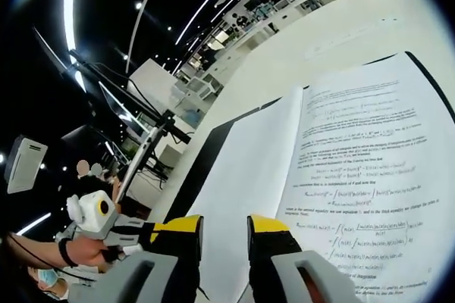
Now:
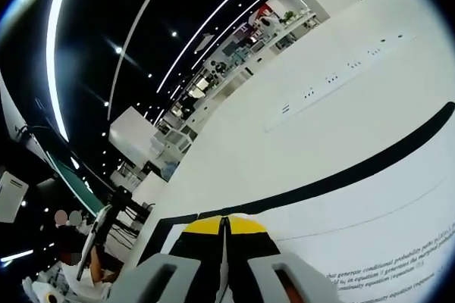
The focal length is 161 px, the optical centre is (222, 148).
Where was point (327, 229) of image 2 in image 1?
[346, 82]
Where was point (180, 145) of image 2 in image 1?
[201, 92]
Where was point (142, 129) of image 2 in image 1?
[162, 79]
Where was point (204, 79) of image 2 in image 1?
[223, 31]
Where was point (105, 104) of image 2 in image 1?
[125, 57]
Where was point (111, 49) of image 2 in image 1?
[130, 4]
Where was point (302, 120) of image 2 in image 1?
[329, 53]
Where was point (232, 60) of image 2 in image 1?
[254, 15]
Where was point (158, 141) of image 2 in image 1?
[179, 89]
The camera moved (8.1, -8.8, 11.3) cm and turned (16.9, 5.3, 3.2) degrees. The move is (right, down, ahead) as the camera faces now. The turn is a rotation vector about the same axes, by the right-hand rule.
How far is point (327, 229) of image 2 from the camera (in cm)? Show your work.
In image 1: (346, 82)
Lens distortion: too large to triangulate
Estimated depth ≈ 6.4 cm
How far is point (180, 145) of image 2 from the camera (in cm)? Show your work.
In image 1: (201, 92)
Lens distortion: small
With the camera's turn undone = (201, 92) rotated by (-16.9, -5.3, -3.2) degrees = (185, 143)
Disparity in x = 185 - 180 = 5 px, too small to triangulate
Estimated depth ≈ 324.7 cm
